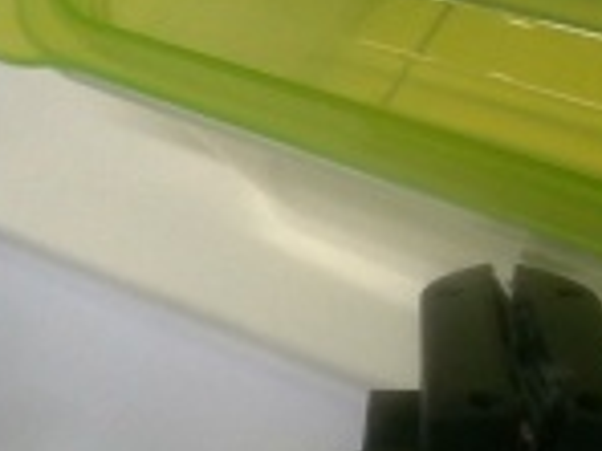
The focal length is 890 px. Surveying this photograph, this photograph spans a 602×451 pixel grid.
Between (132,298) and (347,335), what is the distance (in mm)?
53

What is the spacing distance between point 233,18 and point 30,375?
81mm

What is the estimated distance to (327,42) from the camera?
0.581 ft

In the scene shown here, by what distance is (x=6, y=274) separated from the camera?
0.18 metres

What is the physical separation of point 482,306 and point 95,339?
0.09 m

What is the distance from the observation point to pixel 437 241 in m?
0.12

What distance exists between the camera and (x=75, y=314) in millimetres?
171

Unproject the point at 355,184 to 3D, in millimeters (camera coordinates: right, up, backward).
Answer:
(9, 6, -138)

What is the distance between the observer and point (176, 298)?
14.9cm

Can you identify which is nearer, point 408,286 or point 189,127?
point 408,286

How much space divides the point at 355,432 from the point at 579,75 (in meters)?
0.07

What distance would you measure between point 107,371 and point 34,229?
0.03m

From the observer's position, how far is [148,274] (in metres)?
0.15

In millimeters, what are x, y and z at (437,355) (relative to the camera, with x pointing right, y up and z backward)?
(14, -13, -87)

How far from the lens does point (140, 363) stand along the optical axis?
0.16 metres

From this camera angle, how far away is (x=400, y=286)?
12.8cm

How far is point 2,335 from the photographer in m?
0.17

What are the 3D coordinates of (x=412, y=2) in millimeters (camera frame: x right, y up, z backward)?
(22, 43, -176)

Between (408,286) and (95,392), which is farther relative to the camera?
(95,392)

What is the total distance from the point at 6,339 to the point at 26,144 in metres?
0.04
